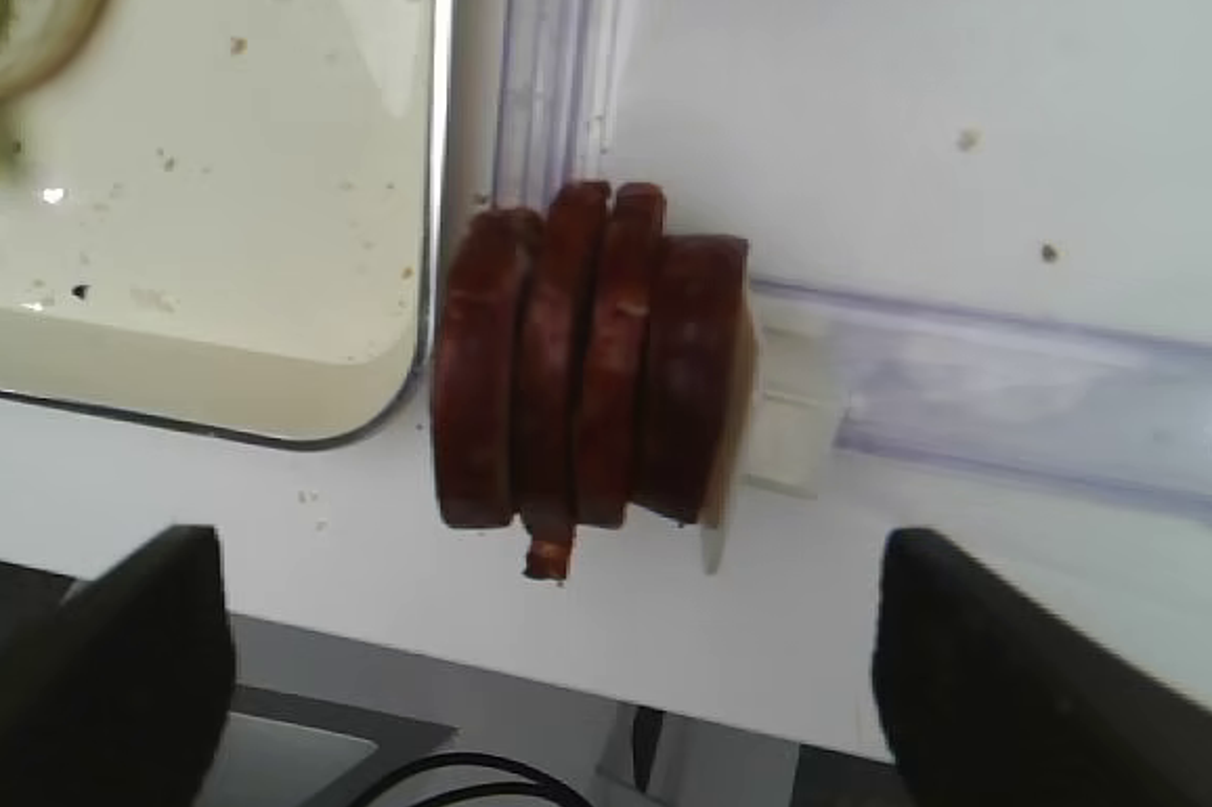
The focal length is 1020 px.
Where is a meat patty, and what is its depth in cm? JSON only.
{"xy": [613, 367], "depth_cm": 15.1}
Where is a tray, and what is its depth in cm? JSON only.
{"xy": [198, 252], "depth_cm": 22.7}
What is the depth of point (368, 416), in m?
0.205
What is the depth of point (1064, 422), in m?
0.202
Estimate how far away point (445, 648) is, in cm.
24.7
